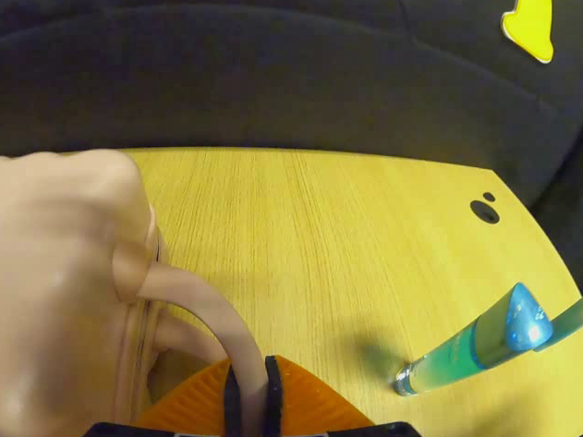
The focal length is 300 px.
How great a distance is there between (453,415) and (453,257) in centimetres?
20.8

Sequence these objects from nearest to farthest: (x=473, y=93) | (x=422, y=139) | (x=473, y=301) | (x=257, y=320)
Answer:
(x=257, y=320), (x=473, y=301), (x=473, y=93), (x=422, y=139)

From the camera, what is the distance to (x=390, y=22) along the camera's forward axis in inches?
9.72

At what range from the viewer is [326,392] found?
0.099m

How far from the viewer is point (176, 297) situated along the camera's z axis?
11.0cm

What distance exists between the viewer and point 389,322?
0.822ft

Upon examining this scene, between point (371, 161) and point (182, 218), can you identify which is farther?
point (371, 161)

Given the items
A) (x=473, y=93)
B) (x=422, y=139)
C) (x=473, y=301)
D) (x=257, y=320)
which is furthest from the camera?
(x=422, y=139)

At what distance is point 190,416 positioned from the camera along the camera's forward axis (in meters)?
0.074

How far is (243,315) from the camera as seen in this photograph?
240 millimetres

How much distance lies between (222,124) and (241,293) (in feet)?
0.812

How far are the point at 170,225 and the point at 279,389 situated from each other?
0.823 ft

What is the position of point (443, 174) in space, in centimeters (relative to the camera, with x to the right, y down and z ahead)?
(26.1, -8.6, 45.5)

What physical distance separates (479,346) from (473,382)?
15.4 cm

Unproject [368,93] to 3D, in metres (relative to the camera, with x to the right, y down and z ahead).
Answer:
(0.100, -0.175, 0.332)

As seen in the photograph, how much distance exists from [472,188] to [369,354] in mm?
376

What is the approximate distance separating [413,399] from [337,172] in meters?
0.334

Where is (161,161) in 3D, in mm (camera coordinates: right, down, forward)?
(-182, -94, 383)

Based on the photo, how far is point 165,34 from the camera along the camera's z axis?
0.234 meters

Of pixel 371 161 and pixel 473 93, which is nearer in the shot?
pixel 473 93

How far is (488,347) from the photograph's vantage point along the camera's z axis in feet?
0.369

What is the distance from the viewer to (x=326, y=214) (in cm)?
34.8

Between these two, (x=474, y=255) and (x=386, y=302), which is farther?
(x=474, y=255)
